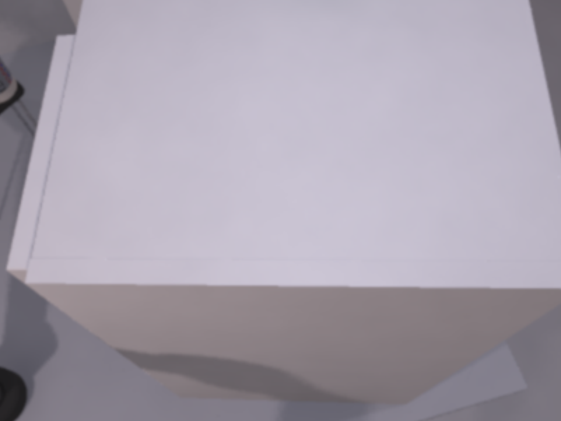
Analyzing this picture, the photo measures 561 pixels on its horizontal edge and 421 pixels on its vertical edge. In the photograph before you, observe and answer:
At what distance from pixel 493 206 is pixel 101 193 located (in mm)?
240

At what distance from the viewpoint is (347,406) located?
74.6cm

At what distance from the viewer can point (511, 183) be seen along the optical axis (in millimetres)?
338

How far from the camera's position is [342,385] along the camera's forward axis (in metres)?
0.62

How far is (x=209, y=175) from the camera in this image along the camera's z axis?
0.34m

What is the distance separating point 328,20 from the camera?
402mm

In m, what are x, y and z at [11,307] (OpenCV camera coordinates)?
(-0.427, 0.153, 0.820)

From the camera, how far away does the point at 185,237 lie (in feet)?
1.07

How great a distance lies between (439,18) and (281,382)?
407mm

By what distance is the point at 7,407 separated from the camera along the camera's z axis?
716mm

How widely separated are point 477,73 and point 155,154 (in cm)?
21.9

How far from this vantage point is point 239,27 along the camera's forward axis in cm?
40.1

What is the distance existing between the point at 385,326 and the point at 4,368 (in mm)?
615

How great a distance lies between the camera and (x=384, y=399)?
0.71 meters

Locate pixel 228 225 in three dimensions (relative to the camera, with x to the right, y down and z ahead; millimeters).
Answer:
(-32, 10, 329)

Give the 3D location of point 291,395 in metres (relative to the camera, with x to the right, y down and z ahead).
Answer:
(0.015, 0.244, 0.698)
